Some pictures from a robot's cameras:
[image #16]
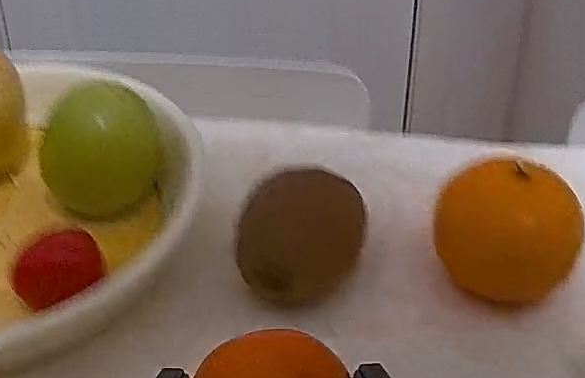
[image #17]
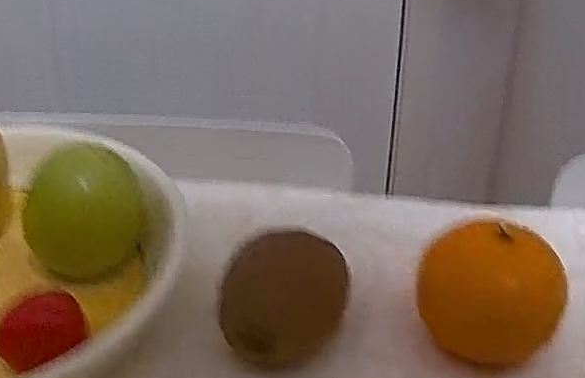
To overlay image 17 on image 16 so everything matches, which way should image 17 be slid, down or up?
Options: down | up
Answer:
up
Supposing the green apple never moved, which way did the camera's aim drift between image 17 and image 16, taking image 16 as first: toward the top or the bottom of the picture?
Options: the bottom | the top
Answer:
the top
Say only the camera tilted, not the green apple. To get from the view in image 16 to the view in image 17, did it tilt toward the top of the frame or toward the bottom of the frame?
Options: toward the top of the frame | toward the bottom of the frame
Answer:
toward the top of the frame
